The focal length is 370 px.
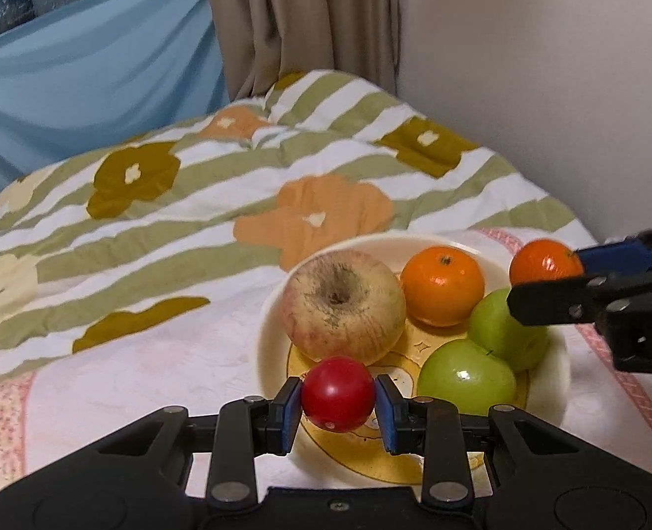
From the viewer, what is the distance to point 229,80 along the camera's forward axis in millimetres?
1127

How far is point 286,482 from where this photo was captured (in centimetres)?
18.3

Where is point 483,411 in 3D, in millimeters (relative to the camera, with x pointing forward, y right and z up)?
(161, 78, -72)

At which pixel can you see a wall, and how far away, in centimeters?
(569, 81), 65.5 centimeters

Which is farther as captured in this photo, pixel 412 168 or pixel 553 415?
pixel 412 168

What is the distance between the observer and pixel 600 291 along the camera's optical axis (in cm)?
9.4

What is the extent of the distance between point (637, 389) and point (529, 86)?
858mm

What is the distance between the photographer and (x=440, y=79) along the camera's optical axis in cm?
108.9

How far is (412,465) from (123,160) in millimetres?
909

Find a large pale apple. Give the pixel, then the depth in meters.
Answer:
(343, 304), 0.198 meters

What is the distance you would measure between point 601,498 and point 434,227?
59.4 centimetres

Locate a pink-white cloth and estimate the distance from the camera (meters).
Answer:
(147, 369), 0.244 meters

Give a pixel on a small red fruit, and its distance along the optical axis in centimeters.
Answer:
(338,395), 13.1 centimeters

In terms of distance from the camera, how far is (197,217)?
682mm

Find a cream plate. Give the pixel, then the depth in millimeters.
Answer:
[272,324], 233 millimeters

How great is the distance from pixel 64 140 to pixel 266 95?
777mm

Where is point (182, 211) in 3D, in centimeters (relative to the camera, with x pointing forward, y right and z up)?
(68.9, -28.4, 10.9)

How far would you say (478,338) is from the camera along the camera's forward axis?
0.20 meters

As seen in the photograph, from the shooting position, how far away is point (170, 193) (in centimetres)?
71.0

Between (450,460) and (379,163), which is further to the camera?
(379,163)

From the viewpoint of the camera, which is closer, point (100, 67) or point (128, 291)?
point (128, 291)

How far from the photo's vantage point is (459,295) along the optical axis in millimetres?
226
